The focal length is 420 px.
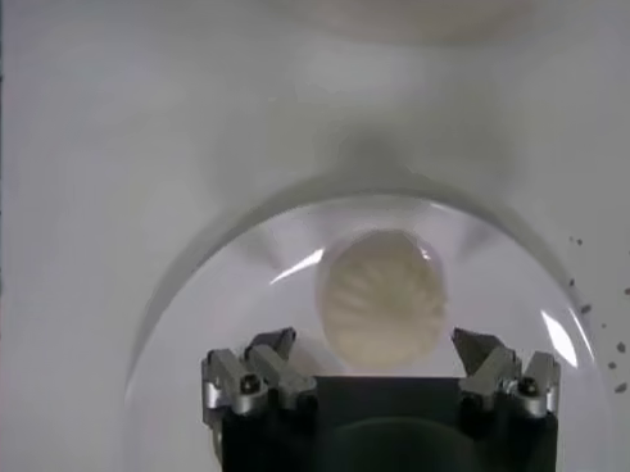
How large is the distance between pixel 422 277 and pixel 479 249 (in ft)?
0.143

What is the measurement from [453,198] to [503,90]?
0.279 ft

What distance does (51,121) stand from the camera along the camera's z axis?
283mm

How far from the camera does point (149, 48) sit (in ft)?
0.935

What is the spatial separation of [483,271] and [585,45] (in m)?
0.182

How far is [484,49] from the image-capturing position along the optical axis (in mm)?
283

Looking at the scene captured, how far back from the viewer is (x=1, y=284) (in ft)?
0.908

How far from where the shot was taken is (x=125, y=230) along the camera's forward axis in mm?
278

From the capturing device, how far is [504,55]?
0.283 metres

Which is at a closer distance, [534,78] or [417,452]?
[417,452]

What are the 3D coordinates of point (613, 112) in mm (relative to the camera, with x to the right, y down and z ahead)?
(215, -89, 281)

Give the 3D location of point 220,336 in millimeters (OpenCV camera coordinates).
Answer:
(-58, 63, 268)

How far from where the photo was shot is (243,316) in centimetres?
26.8

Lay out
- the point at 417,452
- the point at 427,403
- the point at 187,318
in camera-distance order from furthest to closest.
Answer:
the point at 187,318, the point at 427,403, the point at 417,452

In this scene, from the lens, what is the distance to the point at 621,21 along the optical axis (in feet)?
0.933

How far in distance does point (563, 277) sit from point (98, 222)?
311 mm

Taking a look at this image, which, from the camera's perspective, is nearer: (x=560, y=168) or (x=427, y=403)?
(x=427, y=403)
